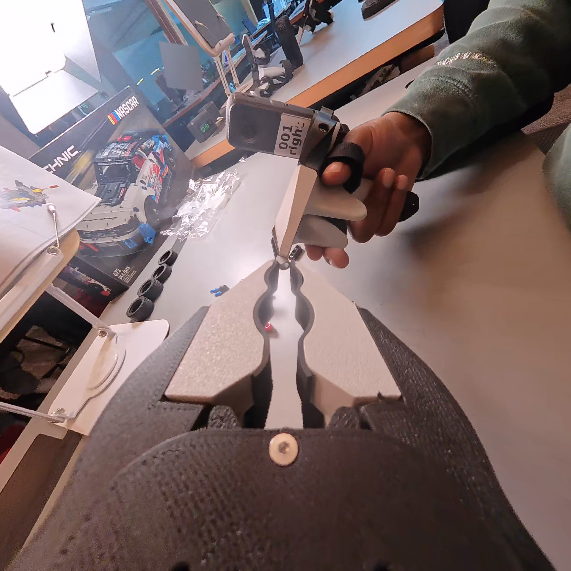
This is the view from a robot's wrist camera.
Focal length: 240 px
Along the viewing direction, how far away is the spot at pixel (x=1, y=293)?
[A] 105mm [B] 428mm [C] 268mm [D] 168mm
C
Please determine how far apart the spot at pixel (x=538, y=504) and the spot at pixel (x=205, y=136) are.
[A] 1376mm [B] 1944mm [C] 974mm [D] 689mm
C
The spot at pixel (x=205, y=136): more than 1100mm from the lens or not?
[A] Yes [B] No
B
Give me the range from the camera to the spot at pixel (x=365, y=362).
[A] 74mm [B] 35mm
A
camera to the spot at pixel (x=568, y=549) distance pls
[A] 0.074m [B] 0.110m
B
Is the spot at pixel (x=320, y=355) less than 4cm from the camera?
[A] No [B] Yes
A
